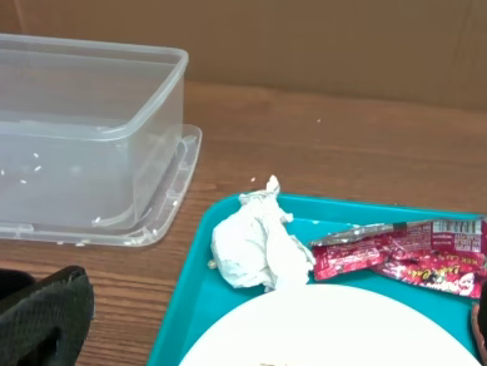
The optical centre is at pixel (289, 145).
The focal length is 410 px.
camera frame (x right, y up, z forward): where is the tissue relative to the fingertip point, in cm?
(-1.6, -4.5, 19.0)
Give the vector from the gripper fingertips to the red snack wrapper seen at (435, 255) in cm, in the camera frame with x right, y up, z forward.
(11.2, -4.9, 21.0)
